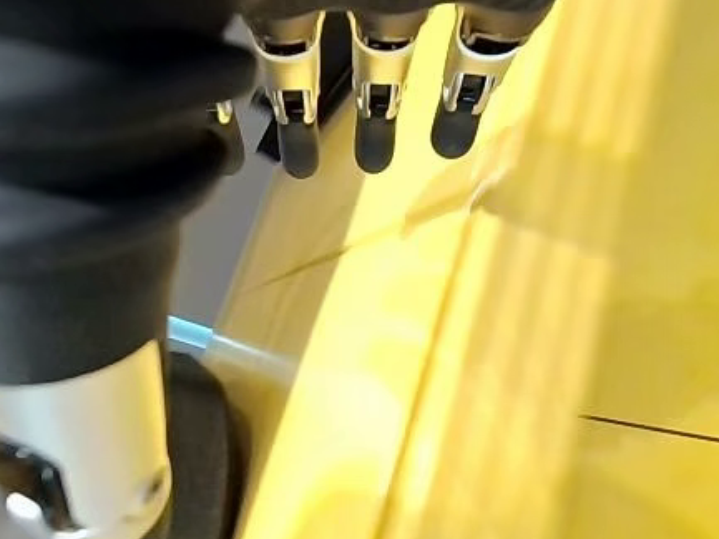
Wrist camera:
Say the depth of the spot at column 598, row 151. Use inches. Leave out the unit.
4.9
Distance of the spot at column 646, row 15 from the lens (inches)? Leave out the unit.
5.0
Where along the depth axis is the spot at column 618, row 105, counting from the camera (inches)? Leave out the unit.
4.9
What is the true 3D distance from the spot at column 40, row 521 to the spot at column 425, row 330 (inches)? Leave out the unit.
3.2
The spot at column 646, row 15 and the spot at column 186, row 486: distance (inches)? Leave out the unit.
8.3
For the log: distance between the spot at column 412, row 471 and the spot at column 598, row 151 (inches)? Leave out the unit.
3.3
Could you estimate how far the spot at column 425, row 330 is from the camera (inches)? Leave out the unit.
4.7
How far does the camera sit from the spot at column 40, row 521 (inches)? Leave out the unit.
3.3
